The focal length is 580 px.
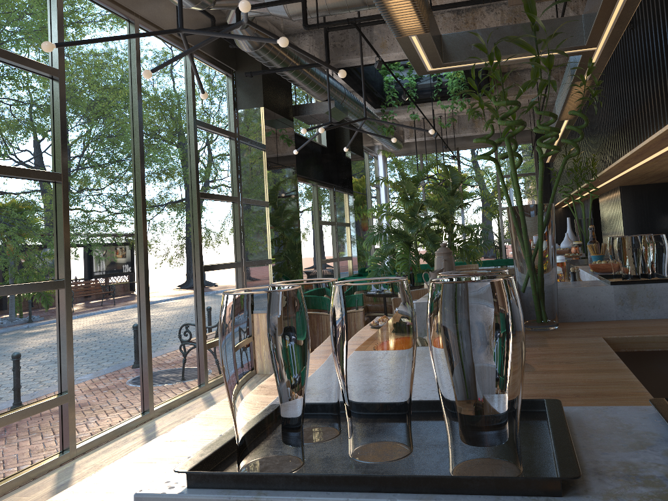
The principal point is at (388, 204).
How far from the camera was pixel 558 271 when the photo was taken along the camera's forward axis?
12.5ft

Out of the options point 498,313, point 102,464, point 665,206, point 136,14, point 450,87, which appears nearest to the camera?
point 498,313

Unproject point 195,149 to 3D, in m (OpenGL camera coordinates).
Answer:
(-2.14, 0.60, -6.38)

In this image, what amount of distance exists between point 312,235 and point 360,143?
2798 mm

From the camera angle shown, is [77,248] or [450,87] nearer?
[77,248]

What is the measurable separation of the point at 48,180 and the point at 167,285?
5.87 feet

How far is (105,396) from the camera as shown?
480 centimetres

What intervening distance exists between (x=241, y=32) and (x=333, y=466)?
5.57 metres

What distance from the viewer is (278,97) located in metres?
7.84

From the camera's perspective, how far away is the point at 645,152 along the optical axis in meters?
4.61

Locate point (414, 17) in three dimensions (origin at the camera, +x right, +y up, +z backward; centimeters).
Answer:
(10, 72, -224)

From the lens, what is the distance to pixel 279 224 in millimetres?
7541

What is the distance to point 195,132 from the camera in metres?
6.40

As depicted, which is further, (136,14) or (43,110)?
(136,14)

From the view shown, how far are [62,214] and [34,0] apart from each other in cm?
163

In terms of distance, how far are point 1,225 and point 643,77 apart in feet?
15.1

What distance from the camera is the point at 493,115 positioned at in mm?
2656

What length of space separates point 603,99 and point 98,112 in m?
4.76

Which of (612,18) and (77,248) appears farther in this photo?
(77,248)

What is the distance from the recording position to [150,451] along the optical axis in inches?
47.8

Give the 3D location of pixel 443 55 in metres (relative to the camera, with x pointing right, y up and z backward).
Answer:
(0.27, 0.73, -2.86)

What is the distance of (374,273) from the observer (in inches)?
425

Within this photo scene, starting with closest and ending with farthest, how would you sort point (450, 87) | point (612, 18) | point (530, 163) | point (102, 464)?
point (612, 18) → point (102, 464) → point (450, 87) → point (530, 163)
